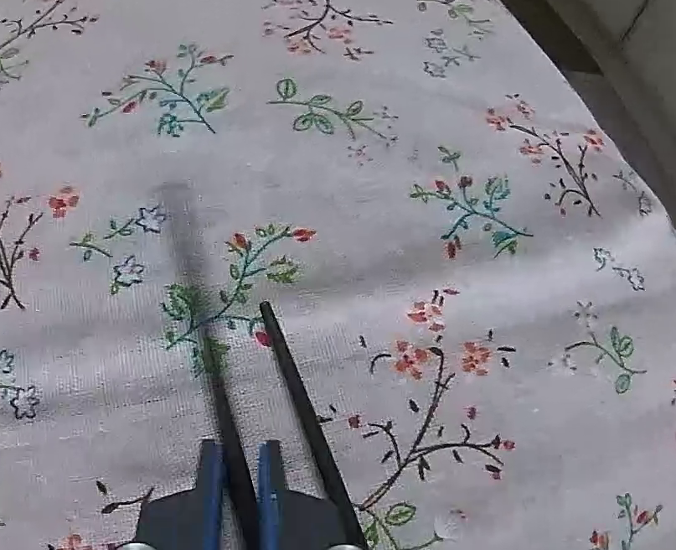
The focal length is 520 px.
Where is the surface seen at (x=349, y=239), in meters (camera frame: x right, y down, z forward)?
(0.004, -0.011, 0.154)

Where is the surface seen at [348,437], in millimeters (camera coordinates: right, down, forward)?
(3, 41, 127)

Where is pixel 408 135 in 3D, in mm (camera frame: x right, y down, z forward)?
(26, -49, 176)

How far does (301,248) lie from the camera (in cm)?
14.9

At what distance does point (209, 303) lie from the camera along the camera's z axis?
13.6 cm

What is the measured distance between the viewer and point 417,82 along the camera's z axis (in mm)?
190

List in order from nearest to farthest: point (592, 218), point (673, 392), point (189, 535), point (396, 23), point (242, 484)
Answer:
1. point (189, 535)
2. point (242, 484)
3. point (673, 392)
4. point (592, 218)
5. point (396, 23)

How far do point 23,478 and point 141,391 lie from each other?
0.130 feet

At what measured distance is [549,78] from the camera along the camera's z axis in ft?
0.689

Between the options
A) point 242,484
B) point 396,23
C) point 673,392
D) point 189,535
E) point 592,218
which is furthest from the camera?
point 396,23

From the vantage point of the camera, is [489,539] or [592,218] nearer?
[489,539]

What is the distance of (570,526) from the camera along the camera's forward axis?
0.415ft

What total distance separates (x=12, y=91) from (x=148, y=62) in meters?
0.053

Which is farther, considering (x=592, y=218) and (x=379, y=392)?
(x=592, y=218)

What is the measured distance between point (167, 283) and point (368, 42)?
12.9cm

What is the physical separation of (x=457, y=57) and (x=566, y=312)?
4.49 inches

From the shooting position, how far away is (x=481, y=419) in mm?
136

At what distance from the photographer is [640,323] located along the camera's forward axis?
0.532 ft

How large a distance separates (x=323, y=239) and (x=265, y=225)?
17mm

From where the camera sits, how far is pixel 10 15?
0.174 meters

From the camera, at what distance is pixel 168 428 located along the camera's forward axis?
0.390 ft

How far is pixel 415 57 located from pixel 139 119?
0.111m

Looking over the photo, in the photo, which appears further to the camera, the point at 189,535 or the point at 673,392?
the point at 673,392
